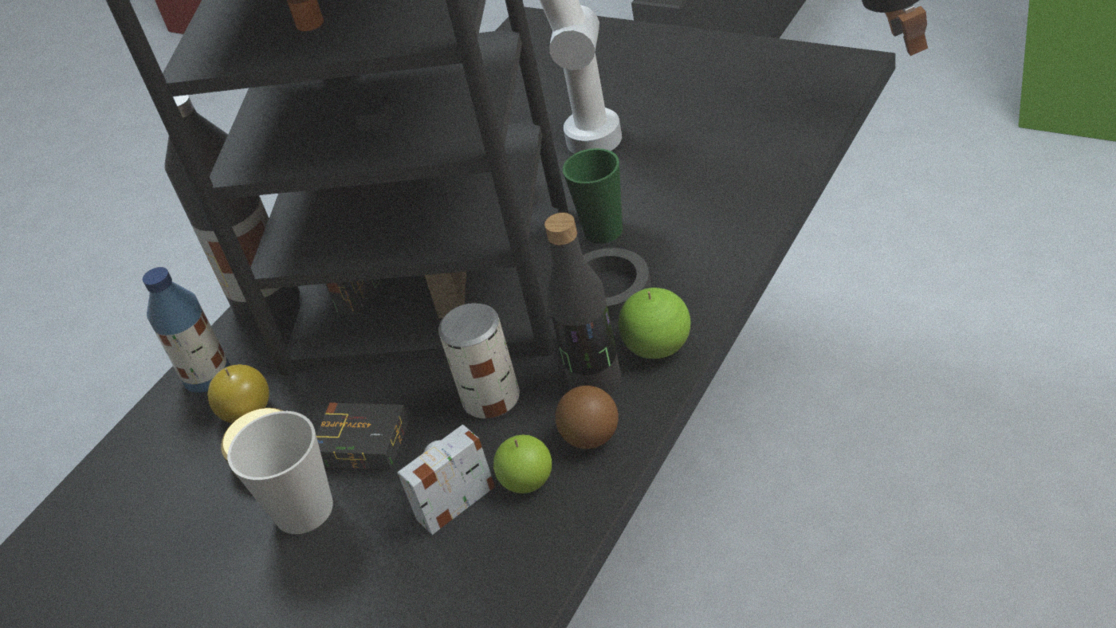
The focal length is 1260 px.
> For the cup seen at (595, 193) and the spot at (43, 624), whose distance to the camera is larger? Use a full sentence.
In this photo, of the cup seen at (595, 193) and the spot at (43, 624), the more distant one is the cup seen at (595, 193).
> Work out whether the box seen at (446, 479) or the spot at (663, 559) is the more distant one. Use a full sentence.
Of the box seen at (446, 479) and the spot at (663, 559), the one with the larger depth is the spot at (663, 559).
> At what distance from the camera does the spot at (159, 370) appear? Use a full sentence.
From where the picture was taken, the spot at (159, 370) is about 2.63 metres away.
